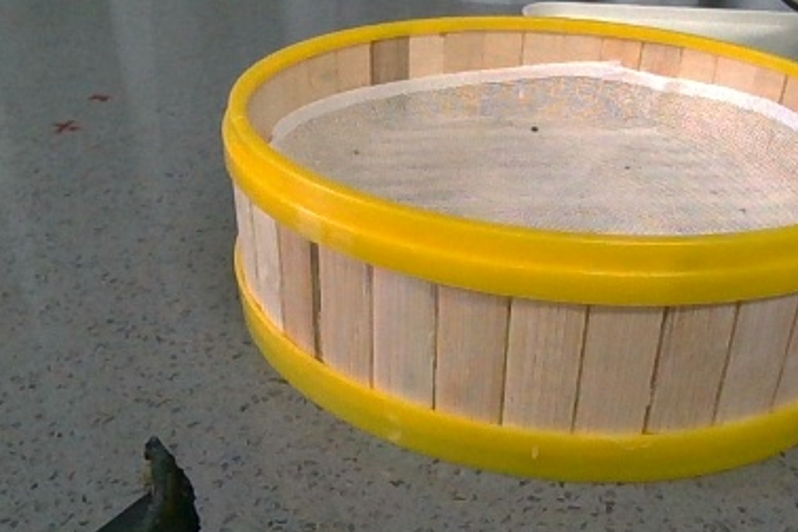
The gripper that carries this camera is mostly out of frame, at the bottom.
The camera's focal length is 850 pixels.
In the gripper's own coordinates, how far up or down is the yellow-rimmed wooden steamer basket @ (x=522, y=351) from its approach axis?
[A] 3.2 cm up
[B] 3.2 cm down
B
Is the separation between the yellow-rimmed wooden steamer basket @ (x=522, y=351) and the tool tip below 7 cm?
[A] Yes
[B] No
B
